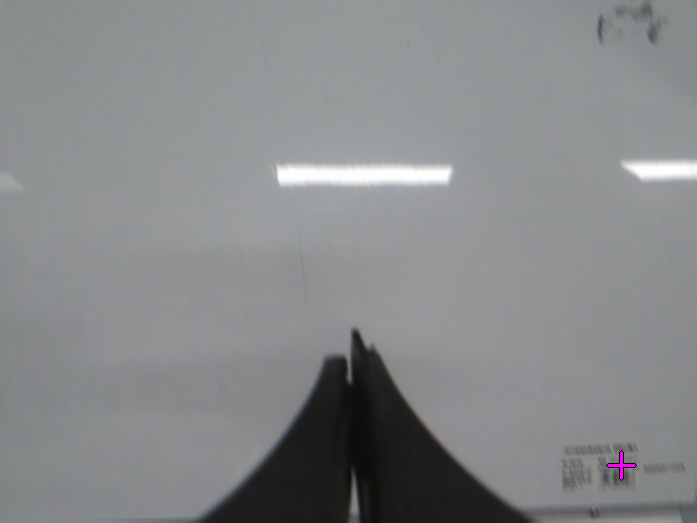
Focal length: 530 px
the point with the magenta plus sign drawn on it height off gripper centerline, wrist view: Down: 6.4 inches.
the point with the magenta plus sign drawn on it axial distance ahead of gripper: 6.3 inches.
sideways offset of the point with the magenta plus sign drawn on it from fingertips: Right: 6.3 inches.
